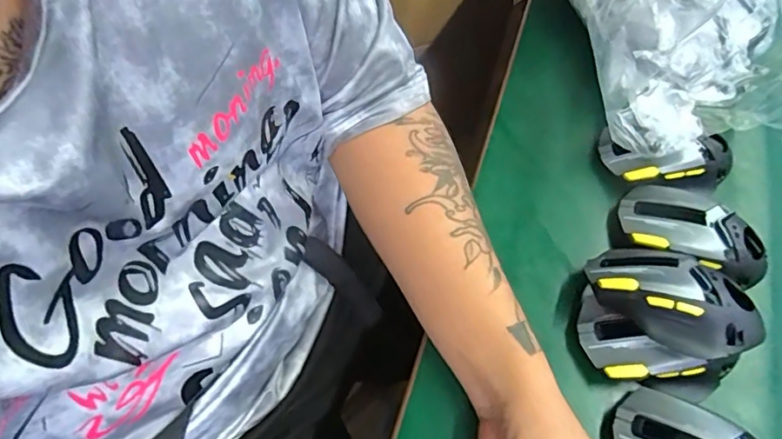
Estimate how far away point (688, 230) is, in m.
0.41
